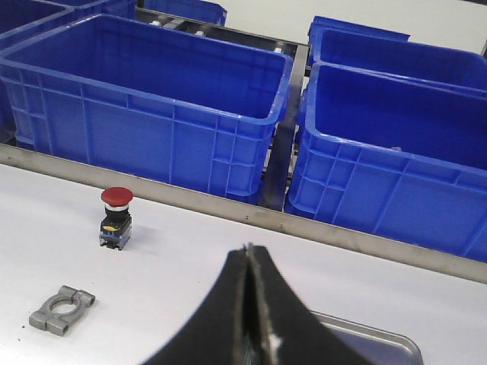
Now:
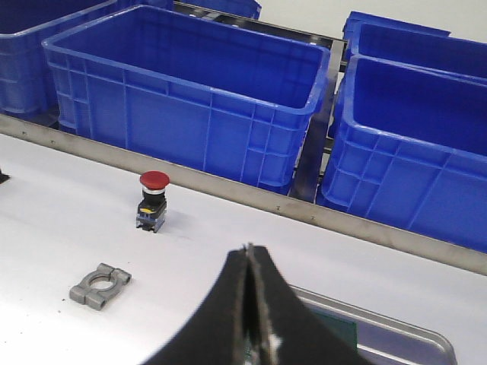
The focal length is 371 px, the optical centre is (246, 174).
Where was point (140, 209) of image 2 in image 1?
[103, 227]
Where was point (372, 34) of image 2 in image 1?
[334, 40]
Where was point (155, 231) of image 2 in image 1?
[120, 248]
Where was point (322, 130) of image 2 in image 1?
[289, 136]
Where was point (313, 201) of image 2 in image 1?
[281, 210]
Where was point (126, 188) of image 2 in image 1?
[89, 204]
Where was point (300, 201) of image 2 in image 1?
[268, 209]
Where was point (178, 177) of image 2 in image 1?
[144, 190]
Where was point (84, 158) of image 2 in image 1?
[43, 175]
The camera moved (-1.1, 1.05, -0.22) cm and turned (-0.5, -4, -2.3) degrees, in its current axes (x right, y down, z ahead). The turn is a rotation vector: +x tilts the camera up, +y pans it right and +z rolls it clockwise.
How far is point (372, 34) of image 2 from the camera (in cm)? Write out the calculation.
In image 1: (334, 40)
Lens distortion: small
With the camera's turn undone = (334, 40) rotated by (0.5, 4, 2.3) degrees = (368, 38)
Parallax in x = 368 − 372 = -4 px, too small to triangulate
Depth ≈ 97.4 cm
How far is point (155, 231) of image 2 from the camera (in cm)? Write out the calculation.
In image 1: (120, 248)
Lens distortion: small
With the camera's turn undone = (120, 248) rotated by (0.5, 4, 2.3) degrees = (146, 239)
Parallax in x = 146 − 155 = -9 px, too small to triangulate
Depth ≈ 50.0 cm
